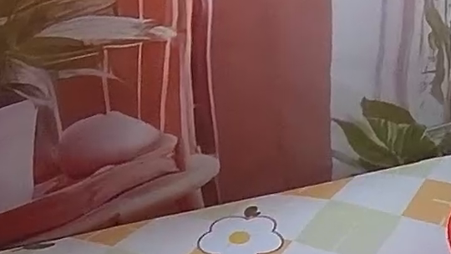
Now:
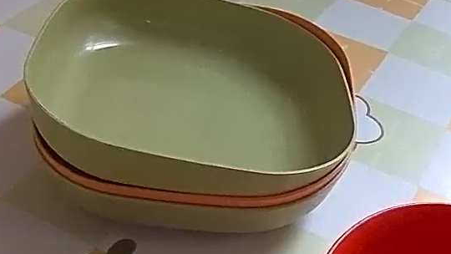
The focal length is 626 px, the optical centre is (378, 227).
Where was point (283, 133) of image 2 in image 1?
out of view
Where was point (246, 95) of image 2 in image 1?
out of view
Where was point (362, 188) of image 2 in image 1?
out of view
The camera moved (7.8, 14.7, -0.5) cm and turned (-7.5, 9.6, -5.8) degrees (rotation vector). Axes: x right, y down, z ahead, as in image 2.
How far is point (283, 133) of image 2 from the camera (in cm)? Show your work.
Same point in image 1: out of view, so can't triangulate
Depth by eye ≈ 31.9 cm
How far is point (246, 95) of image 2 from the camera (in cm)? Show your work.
Same point in image 1: out of view, so can't triangulate
Depth by eye ≈ 32.8 cm
